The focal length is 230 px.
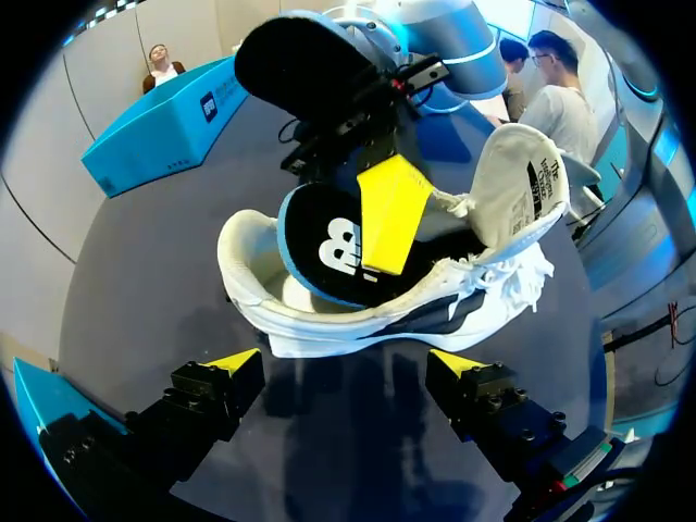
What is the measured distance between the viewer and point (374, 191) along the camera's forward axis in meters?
0.09

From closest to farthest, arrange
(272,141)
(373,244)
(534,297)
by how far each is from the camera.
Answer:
1. (373,244)
2. (534,297)
3. (272,141)

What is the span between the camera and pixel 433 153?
0.32 meters

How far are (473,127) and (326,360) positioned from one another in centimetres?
53.9

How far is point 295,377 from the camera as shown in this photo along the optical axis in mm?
175

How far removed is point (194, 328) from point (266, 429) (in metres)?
0.12

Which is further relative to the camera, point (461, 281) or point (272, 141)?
point (272, 141)

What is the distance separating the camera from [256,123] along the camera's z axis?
37.1cm

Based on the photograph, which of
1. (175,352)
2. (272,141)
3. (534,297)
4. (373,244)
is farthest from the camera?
(272,141)

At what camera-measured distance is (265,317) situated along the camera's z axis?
0.385 feet

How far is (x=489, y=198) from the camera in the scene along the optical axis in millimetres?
115

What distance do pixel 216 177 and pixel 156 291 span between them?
0.19 m

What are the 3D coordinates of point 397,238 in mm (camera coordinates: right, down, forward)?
(20, -11, 88)

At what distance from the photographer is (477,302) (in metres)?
0.15

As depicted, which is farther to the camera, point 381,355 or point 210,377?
point 381,355

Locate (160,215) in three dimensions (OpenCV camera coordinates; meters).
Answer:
(-0.284, -0.077, 0.261)

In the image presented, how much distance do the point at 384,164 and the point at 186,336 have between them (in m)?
0.23

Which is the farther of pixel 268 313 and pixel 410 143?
pixel 268 313

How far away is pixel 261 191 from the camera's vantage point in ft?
0.90

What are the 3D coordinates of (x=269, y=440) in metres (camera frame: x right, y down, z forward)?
(-0.066, 0.149, 0.146)

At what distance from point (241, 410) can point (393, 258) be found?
0.09 m

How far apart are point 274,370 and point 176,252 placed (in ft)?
0.63

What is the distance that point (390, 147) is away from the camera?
8.9cm
